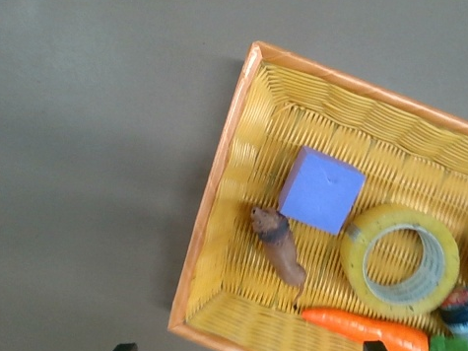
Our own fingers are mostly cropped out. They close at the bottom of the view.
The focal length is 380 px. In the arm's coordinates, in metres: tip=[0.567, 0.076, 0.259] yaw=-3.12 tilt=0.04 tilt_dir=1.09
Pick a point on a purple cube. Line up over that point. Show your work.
Purple cube: at (321, 186)
Spot straight below the gripper: (267, 242)
Error right in the image ≈ 0.050 m
Error up in the image ≈ 0.051 m
Image right, in the arm's axes = (cos(yaw), sin(yaw)) = (cos(-3.12), sin(-3.12)) = (-1.000, -0.022)
Image up, in the arm's axes = (-sin(yaw), cos(yaw)) = (0.022, -1.000)
Move = error right × image right + error up × image up = 0.050 × (-1.000, -0.022) + 0.051 × (0.022, -1.000) = (-0.049, -0.052) m
Goal = tip + move = (0.567, 0.076) + (-0.049, -0.052) = (0.518, 0.024) m
Length of the move = √((-0.049)² + (-0.052)²) = 0.071 m
Lined up before the move (within 0.02 m)? 0.071 ≥ 0.02, so no
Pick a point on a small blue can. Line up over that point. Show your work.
Small blue can: at (466, 315)
Spot straight below the gripper: (267, 242)
Error right in the image ≈ 0.203 m
Error up in the image ≈ -0.087 m
Image right, in the arm's axes = (cos(yaw), sin(yaw)) = (cos(-3.12), sin(-3.12)) = (-1.000, -0.022)
Image up, in the arm's axes = (-sin(yaw), cos(yaw)) = (0.022, -1.000)
Move = error right × image right + error up × image up = 0.203 × (-1.000, -0.022) + (-0.087) × (0.022, -1.000) = (-0.205, 0.083) m
Goal = tip + move = (0.567, 0.076) + (-0.205, 0.083) = (0.362, 0.159) m
Length of the move = √((-0.205)² + 0.083²) = 0.221 m
Lined up before the move (within 0.02 m)? 0.221 ≥ 0.02, so no
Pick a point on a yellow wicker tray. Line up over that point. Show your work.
Yellow wicker tray: at (425, 160)
Spot straight below the gripper: (267, 242)
Error right in the image ≈ 0.168 m
Error up in the image ≈ 0.071 m
Image right, in the arm's axes = (cos(yaw), sin(yaw)) = (cos(-3.12), sin(-3.12)) = (-1.000, -0.022)
Image up, in the arm's axes = (-sin(yaw), cos(yaw)) = (0.022, -1.000)
Move = error right × image right + error up × image up = 0.168 × (-1.000, -0.022) + 0.071 × (0.022, -1.000) = (-0.166, -0.075) m
Goal = tip + move = (0.567, 0.076) + (-0.166, -0.075) = (0.401, 0.001) m
Length of the move = √((-0.166)² + (-0.075)²) = 0.182 m
Lined up before the move (within 0.02 m)? 0.182 ≥ 0.02, so no
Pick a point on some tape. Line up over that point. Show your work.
Tape: at (423, 291)
Spot straight below the gripper: (267, 242)
Error right in the image ≈ 0.158 m
Error up in the image ≈ -0.060 m
Image right, in the arm's axes = (cos(yaw), sin(yaw)) = (cos(-3.12), sin(-3.12)) = (-1.000, -0.022)
Image up, in the arm's axes = (-sin(yaw), cos(yaw)) = (0.022, -1.000)
Move = error right × image right + error up × image up = 0.158 × (-1.000, -0.022) + (-0.060) × (0.022, -1.000) = (-0.159, 0.057) m
Goal = tip + move = (0.567, 0.076) + (-0.159, 0.057) = (0.408, 0.133) m
Length of the move = √((-0.159)² + 0.057²) = 0.169 m
Lined up before the move (within 0.02 m)? 0.169 ≥ 0.02, so no
